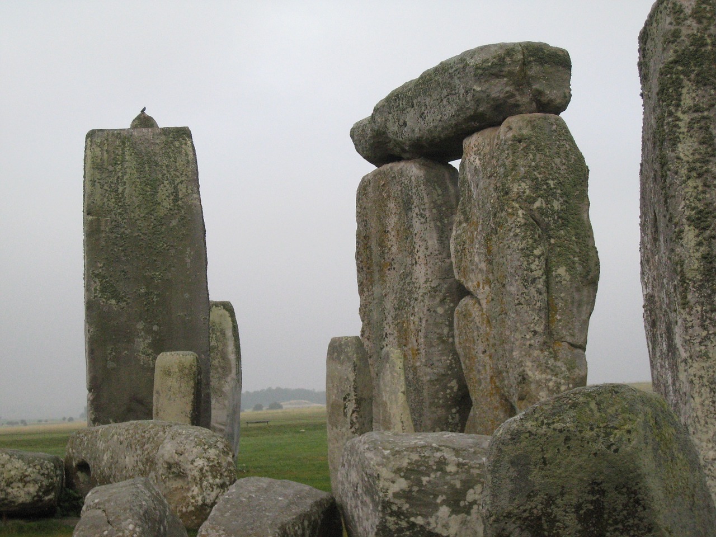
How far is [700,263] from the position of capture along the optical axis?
423 cm

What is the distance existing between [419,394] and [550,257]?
2595 millimetres

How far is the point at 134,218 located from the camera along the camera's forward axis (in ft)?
32.3

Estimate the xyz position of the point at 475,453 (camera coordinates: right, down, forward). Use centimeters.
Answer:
(72, 113, 551)

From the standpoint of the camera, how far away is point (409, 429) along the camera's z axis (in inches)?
348

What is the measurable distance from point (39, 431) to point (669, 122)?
1409 inches

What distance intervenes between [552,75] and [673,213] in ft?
17.5

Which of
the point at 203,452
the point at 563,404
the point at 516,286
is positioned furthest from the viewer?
the point at 516,286

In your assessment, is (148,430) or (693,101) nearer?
(693,101)

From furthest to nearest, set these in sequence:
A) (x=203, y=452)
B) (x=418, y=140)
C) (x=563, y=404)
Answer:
(x=418, y=140)
(x=203, y=452)
(x=563, y=404)

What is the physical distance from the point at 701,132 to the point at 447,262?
6308 mm

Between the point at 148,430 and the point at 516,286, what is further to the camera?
the point at 516,286

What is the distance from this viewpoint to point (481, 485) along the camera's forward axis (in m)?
5.35

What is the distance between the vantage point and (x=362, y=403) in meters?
8.52

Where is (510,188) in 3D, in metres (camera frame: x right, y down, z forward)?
(1.52, -0.80, 8.95)

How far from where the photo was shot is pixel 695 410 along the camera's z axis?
4238 millimetres

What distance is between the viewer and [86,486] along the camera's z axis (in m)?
7.98

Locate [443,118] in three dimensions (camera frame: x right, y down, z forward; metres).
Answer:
(0.95, -1.67, 10.09)

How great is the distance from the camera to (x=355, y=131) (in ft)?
39.4

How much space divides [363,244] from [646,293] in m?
6.85

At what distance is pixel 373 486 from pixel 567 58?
578 centimetres

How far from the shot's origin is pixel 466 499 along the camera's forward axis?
5.36 meters

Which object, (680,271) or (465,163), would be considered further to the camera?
(465,163)
